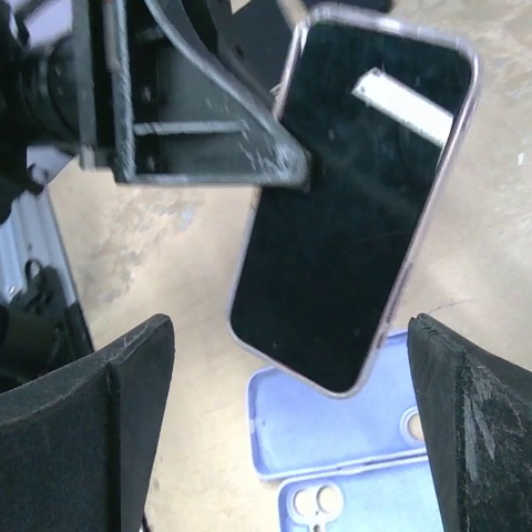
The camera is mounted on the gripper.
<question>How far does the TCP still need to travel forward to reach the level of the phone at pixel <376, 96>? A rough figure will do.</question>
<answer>3 inches.</answer>
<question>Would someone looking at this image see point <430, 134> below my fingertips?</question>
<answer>No.</answer>
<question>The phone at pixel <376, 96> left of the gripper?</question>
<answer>No.</answer>
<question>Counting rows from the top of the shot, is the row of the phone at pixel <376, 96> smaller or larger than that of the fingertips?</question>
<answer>Smaller.</answer>
